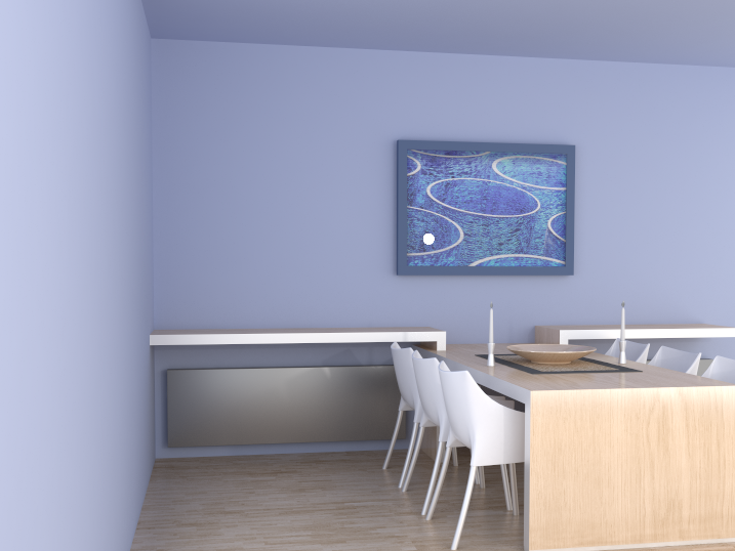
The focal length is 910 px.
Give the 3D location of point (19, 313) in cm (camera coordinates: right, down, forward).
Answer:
(-66, 7, 173)

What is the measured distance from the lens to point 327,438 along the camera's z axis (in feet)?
19.7

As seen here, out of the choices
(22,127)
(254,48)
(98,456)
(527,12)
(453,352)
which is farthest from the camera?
(254,48)

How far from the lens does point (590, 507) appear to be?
155 inches

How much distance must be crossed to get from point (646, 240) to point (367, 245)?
203 cm

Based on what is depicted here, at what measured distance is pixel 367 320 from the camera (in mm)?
6134

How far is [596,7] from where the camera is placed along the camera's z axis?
16.7 feet

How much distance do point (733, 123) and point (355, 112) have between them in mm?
2776

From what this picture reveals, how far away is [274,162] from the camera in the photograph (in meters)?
6.02

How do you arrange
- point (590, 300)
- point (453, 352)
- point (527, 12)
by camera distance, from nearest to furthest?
point (527, 12)
point (453, 352)
point (590, 300)

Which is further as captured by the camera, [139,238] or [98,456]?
[139,238]

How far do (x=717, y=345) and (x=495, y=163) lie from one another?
7.05ft

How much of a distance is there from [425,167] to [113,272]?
3100 mm

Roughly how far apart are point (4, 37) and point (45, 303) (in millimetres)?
607

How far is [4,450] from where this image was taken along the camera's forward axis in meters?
1.58

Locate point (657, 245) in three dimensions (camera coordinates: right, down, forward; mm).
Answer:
(2083, -217, 6490)

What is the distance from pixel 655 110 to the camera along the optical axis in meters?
6.47

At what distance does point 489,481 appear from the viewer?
17.2 ft

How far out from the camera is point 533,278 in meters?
6.33

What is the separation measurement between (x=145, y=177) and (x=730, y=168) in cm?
414

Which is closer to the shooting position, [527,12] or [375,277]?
[527,12]

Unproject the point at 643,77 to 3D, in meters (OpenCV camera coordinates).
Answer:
(1.96, -1.40, 6.46)

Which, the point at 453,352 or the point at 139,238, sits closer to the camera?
the point at 139,238
